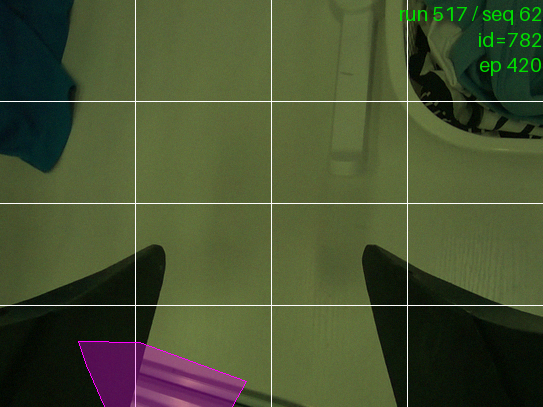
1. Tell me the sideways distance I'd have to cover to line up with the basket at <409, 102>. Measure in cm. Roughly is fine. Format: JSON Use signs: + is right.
{"right_cm": 10}
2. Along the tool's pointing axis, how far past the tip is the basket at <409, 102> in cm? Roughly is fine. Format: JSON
{"answer_cm": 12}
